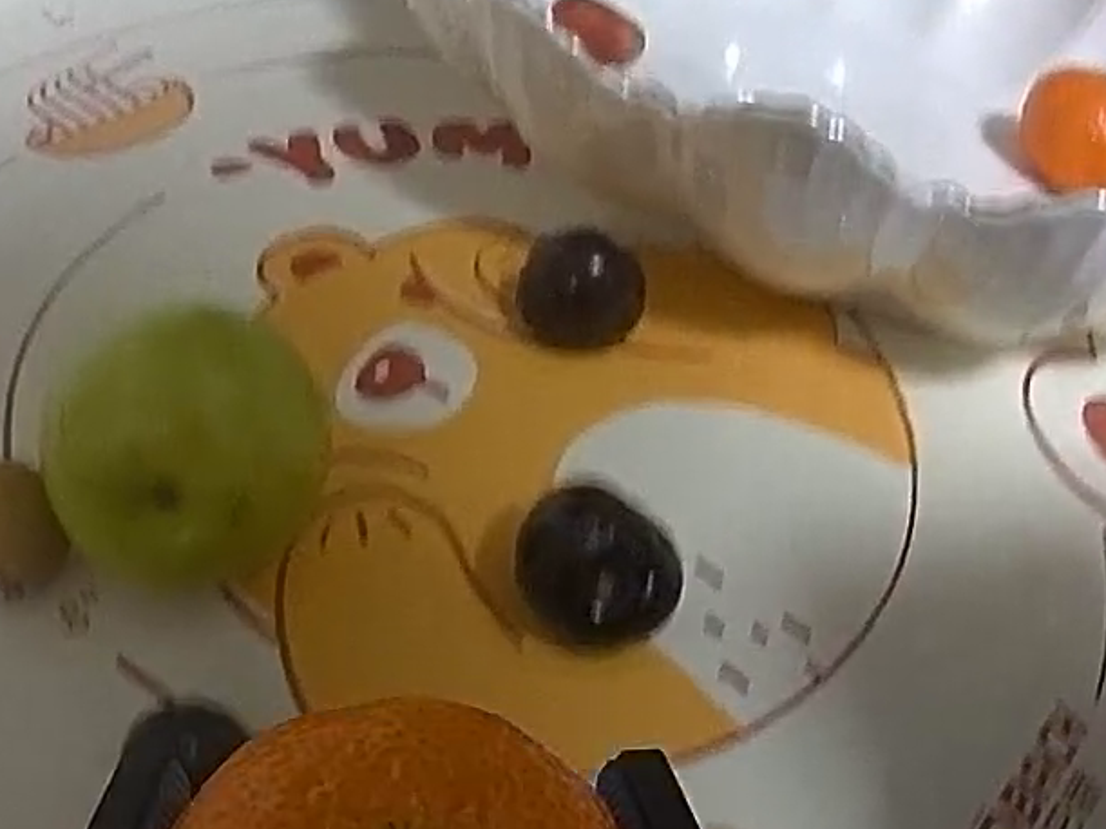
If this photo were printed and then turned round through a full circle, which side would the green apple be on, left or right?
1: left 2: right
Answer:
1: left
A vertical line starts at the photo's centre and slides sideways. To cross the green apple before reaching a side edge, which way should it slide, left or right?
1: right 2: left
Answer:
2: left
